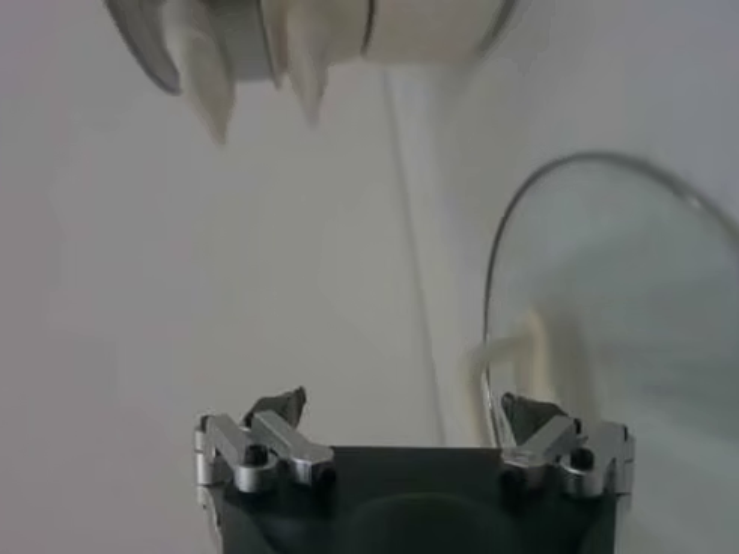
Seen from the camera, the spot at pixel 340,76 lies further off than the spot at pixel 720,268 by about 47.6 centimetres.
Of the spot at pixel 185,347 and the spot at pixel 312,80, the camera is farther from the spot at pixel 185,347.
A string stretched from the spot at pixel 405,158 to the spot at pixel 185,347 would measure 33.9 centimetres.
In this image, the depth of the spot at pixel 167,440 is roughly 55.8 centimetres.
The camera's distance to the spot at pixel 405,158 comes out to 59.6 centimetres.
